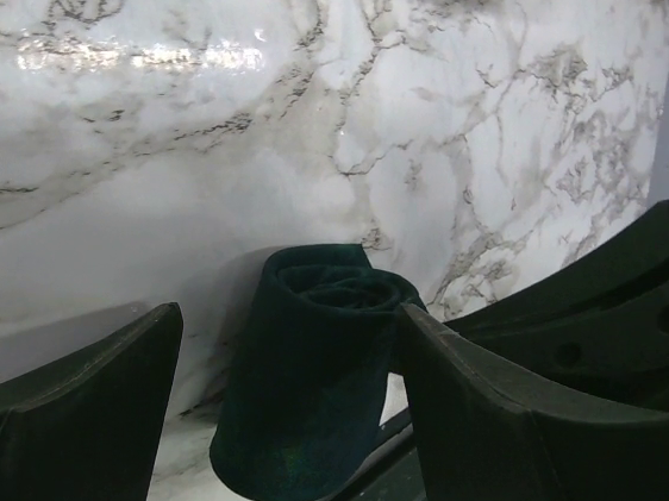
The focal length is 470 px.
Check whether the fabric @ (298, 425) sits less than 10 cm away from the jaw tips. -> yes
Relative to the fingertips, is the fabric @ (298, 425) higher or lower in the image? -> lower
